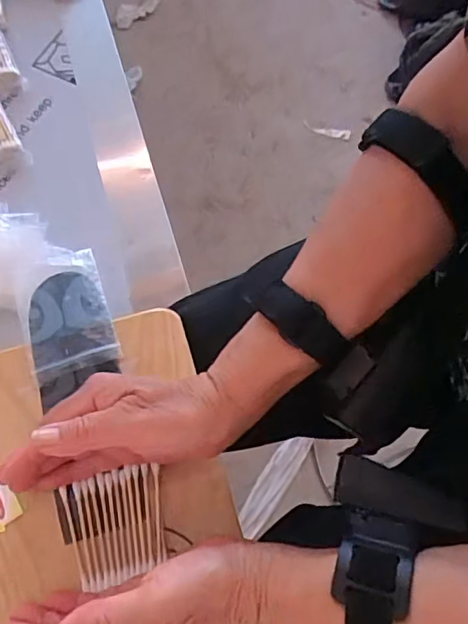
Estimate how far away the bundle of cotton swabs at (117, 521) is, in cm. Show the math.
Endpoints: (103, 472), (130, 581)
Physical size ~ 7.3 cm
Size in pixels = sqrt((130 - 103)**2 + (581 - 472)**2) = 112 px
Focal length ~ 530 px
Depth = focal length * physical size / size in pixels = 530 * 7.3 / 112 = 34.5 cm
